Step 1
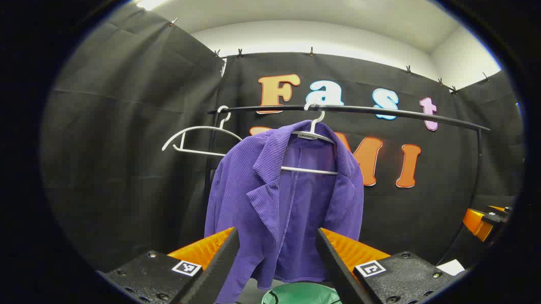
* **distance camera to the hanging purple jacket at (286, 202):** 37.6 centimetres.
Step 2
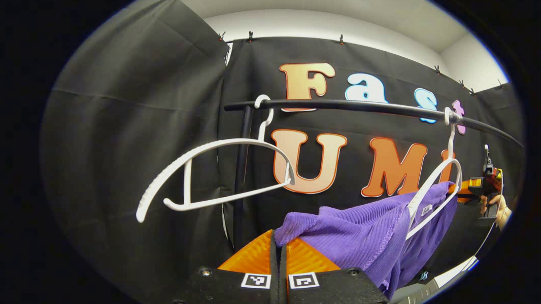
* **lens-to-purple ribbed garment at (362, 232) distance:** 11.0 centimetres.
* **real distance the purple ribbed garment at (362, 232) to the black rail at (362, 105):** 18.9 centimetres.
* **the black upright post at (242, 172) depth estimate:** 28.9 centimetres.
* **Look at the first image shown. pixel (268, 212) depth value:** 30.3 centimetres.
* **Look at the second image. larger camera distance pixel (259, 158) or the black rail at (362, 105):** Pixel (259, 158).
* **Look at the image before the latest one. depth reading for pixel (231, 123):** 98.2 centimetres.
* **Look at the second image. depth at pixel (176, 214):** 49.4 centimetres.
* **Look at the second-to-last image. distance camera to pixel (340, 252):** 9.0 centimetres.
